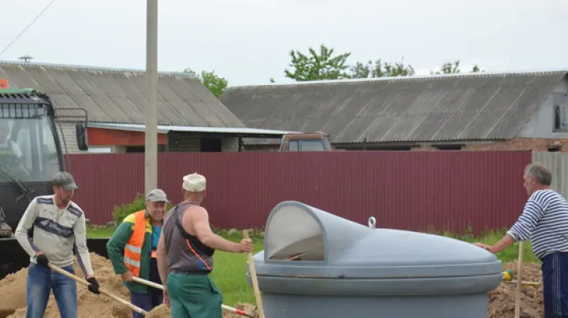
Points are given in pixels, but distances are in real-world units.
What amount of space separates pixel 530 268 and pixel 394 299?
580 cm

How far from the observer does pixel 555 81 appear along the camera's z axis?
39.2m

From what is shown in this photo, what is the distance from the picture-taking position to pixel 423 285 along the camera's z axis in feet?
25.4

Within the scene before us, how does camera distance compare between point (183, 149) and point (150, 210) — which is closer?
point (150, 210)

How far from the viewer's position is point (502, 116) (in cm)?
3835

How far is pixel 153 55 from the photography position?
1934 centimetres

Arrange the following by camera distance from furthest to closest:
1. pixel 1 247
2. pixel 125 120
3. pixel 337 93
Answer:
pixel 337 93, pixel 125 120, pixel 1 247

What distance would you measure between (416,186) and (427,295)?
1697 cm

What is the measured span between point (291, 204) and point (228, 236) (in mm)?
18557

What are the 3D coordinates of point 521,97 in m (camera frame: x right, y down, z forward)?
(8.11, -2.11, 39.09)

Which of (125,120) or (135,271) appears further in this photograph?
(125,120)

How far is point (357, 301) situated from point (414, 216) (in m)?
17.1

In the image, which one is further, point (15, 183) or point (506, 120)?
point (506, 120)

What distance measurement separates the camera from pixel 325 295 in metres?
7.81

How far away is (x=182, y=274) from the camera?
7.91 metres

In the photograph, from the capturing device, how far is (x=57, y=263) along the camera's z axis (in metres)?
9.69

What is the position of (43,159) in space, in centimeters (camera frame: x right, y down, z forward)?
(-312, 0, 1461)

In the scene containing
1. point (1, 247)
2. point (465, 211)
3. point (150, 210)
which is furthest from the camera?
point (465, 211)

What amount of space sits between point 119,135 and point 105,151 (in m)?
0.76

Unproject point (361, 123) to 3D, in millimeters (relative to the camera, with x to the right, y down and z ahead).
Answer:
(2866, -1286, 41790)

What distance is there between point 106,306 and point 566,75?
3043 cm

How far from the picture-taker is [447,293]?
7.86 m

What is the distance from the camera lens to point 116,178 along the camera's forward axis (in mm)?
30615
